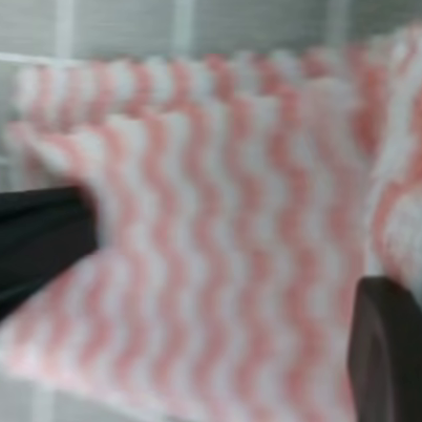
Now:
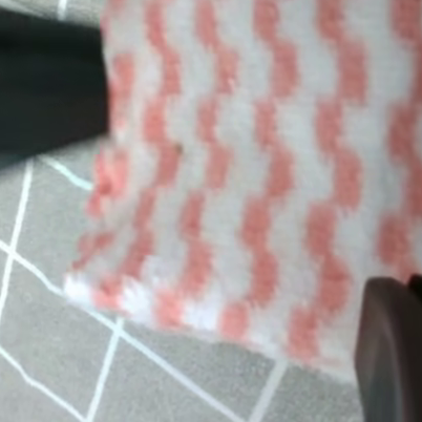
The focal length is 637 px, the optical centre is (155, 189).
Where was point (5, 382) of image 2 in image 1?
out of view
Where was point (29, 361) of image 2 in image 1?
out of view
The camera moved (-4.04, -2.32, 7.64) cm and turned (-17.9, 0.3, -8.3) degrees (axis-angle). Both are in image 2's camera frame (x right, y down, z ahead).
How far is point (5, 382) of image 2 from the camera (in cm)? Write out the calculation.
In image 1: out of view, so can't triangulate
Depth ≈ 23.3 cm
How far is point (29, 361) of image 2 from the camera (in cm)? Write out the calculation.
In image 1: out of view, so can't triangulate
Depth ≈ 22.1 cm
